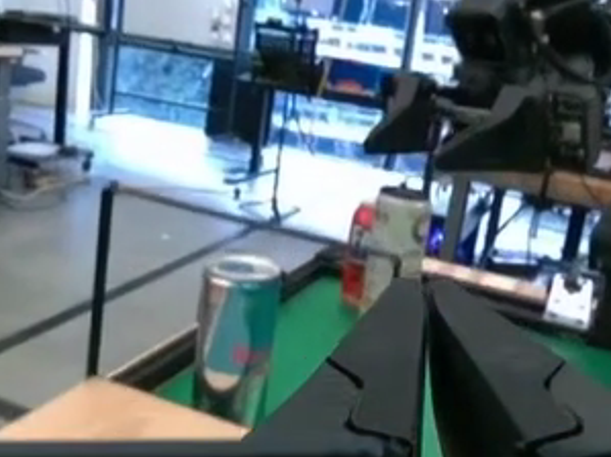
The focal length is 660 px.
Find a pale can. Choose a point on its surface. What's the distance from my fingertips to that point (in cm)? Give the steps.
Where the fingertips would meet: at (422, 310), depth ≈ 11.0 cm
Pale can: at (403, 207), depth ≈ 66.4 cm
Forward = object depth - fingertip depth = 66.4 - 11.0 = 55.4 cm
Right of the fingertips ≈ 3.2 cm
Down from the fingertips ≈ -0.7 cm
Straight-line distance = √(forward² + right² + down²) = √(55.4² + 3.2² + (-0.7)²) = 55.5 cm
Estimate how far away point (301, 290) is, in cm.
79.9
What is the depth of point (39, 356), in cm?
211.7
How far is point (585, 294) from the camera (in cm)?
80.7
